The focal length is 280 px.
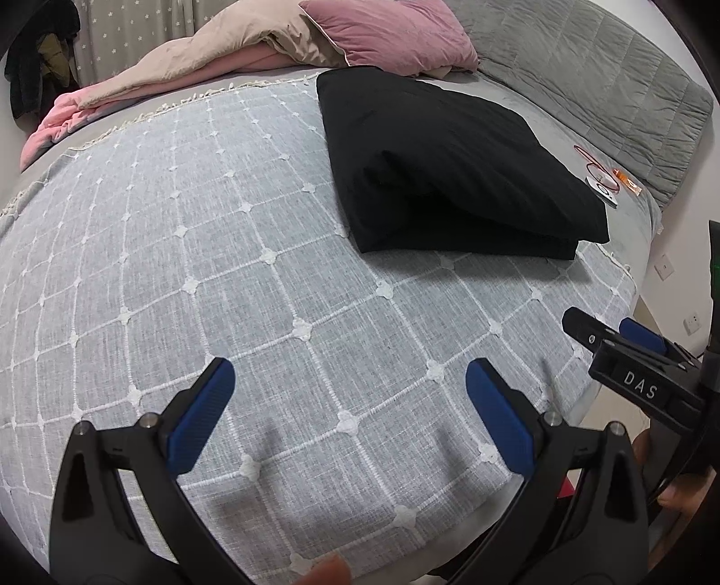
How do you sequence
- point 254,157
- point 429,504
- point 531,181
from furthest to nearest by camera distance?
1. point 254,157
2. point 531,181
3. point 429,504

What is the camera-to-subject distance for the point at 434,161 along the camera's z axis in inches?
7.05

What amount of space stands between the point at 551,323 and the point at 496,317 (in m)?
0.075

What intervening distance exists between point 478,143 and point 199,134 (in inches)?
15.90

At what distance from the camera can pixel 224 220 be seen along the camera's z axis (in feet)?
0.825

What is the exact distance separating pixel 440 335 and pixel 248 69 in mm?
842

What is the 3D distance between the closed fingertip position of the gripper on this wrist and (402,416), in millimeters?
77

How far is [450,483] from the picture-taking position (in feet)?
0.481

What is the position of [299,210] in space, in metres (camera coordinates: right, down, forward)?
(-0.050, -0.078, 0.268)

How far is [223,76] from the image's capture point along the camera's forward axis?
56.7cm

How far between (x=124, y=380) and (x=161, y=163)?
31.0cm

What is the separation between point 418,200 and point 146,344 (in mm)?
249

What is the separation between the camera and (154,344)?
177 millimetres

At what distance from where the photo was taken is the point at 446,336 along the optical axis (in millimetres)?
210

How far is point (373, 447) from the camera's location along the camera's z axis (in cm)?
15.9

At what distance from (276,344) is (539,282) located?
0.276 meters

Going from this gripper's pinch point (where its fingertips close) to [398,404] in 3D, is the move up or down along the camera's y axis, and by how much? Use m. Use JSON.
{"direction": "down", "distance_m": 0.046}

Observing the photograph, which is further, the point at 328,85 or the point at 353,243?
the point at 328,85

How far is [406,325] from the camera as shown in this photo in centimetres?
21.2

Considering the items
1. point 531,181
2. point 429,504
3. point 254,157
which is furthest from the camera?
point 254,157

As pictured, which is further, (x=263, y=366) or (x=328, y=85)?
(x=328, y=85)

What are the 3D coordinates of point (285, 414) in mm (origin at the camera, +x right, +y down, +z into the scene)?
(-42, 83, 165)

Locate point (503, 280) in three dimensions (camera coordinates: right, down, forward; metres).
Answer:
(0.157, -0.008, 0.251)

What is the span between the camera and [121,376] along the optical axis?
0.156m

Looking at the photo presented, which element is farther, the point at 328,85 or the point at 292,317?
the point at 328,85

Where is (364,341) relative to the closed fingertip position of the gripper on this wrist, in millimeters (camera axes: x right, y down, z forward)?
(11, 5, 70)

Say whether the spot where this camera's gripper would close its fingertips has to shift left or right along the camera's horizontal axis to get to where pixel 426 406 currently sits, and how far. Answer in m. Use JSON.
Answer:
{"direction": "right", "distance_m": 0.055}
